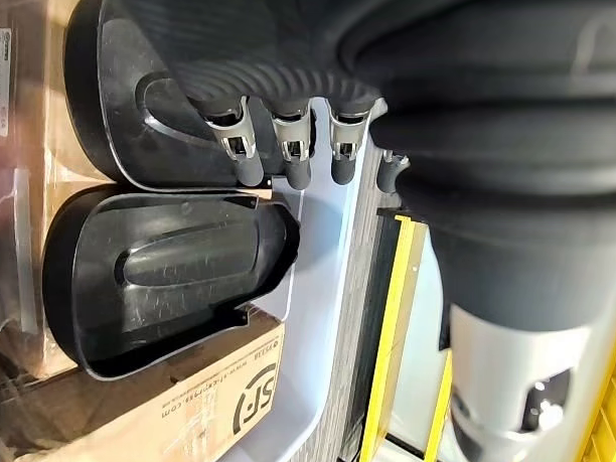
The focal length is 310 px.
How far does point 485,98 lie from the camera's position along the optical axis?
0.158 feet

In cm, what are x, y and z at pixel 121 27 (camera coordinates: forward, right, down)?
(22.1, -12.5, -13.6)

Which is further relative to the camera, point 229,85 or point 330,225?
point 330,225

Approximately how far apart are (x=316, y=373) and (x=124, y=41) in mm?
421

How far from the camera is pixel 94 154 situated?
0.226 metres

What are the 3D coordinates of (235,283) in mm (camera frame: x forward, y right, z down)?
(355, -82, 59)

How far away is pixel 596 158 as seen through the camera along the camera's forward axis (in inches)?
1.71

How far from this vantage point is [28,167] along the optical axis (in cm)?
22.4

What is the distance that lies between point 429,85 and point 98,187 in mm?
256

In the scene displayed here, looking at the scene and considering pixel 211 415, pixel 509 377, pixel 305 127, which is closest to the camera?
pixel 509 377

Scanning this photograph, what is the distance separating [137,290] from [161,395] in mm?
94

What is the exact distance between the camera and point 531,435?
2.46 inches

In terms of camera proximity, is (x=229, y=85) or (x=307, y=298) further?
(x=307, y=298)

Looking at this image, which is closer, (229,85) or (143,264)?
(229,85)

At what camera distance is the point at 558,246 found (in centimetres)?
4.8

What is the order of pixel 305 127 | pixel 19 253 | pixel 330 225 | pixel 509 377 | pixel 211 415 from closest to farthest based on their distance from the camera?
1. pixel 509 377
2. pixel 305 127
3. pixel 19 253
4. pixel 211 415
5. pixel 330 225

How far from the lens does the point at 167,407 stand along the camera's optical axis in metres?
0.276

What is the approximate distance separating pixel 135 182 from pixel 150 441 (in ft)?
0.723

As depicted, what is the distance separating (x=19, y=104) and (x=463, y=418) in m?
0.306

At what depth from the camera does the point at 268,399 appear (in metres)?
0.385

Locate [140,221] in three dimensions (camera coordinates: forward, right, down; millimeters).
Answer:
(260, -136, -7)

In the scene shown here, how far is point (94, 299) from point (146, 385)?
0.092 metres

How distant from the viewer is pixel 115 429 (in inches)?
9.42
